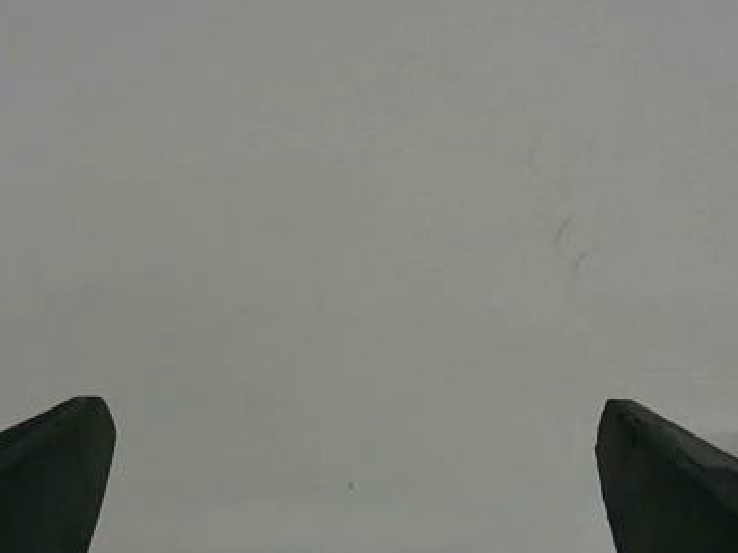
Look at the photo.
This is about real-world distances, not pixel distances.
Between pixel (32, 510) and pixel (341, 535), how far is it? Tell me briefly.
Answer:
Close to 20.6 centimetres.
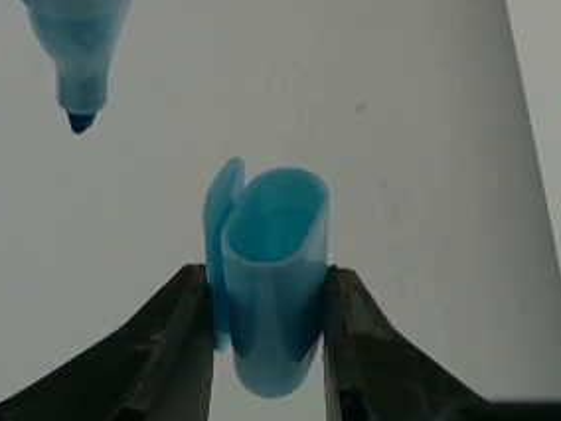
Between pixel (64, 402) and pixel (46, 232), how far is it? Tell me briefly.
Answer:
Close to 67.3 centimetres.
